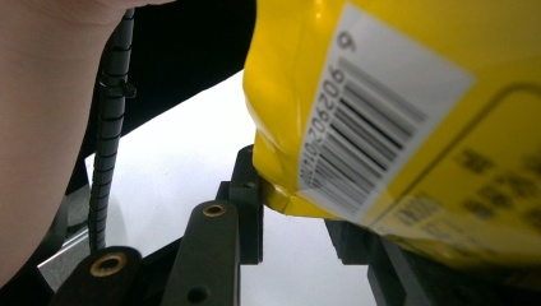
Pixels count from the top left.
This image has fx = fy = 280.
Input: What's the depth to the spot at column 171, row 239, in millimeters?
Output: About 253 mm.
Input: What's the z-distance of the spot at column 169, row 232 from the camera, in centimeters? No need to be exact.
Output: About 26 cm.
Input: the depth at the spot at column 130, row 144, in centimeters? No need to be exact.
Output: About 35 cm.
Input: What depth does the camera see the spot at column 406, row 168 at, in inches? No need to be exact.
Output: About 2 in.
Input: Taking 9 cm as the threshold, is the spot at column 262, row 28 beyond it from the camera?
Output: No.
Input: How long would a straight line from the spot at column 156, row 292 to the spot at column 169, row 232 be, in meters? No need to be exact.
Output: About 0.20 m.
